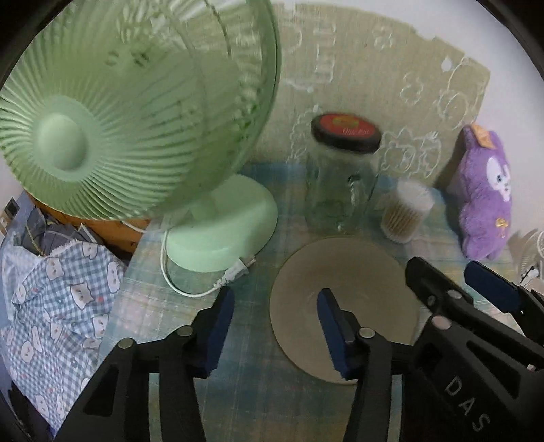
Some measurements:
Is point column 242, row 184 nearer the camera than point column 349, row 156, or is it the reverse?
Answer: point column 349, row 156
Is point column 158, row 229 nearer the camera than point column 250, row 274, or is it the reverse?
Answer: point column 250, row 274
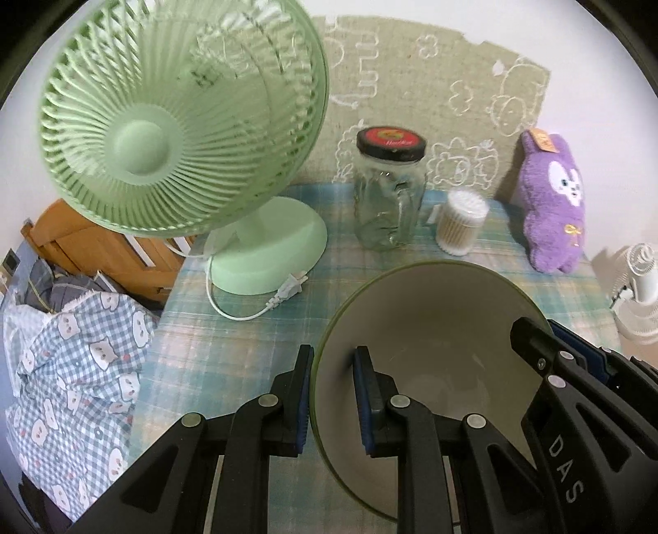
Is point column 507, row 415 nearer the camera than point column 120, row 287, or is it the reverse?
Answer: point column 507, row 415
Is point column 141, row 257 nearer the camera than point column 415, row 446, or is it the reverse?
Answer: point column 415, row 446
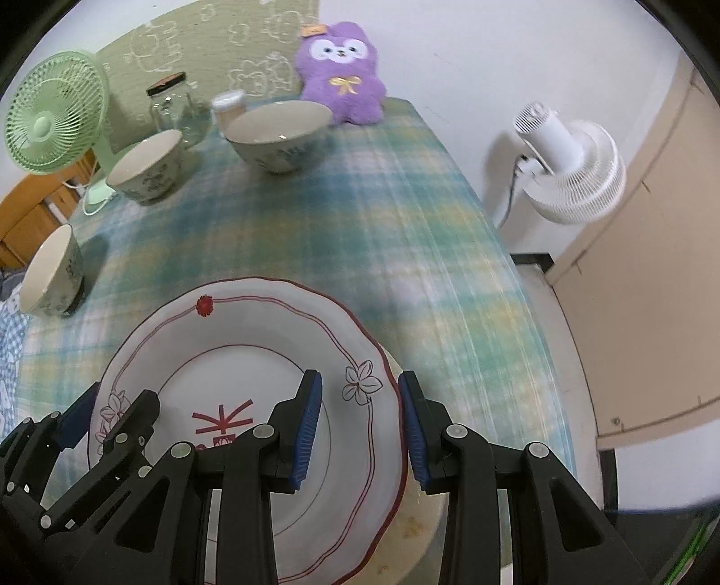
Is point column 261, row 401 nearer the camera than point column 414, row 303, or is it the reverse?
Answer: point column 261, row 401
Is point column 435, row 480 nearer the camera than point column 294, row 267, or is it the reverse?
Answer: point column 435, row 480
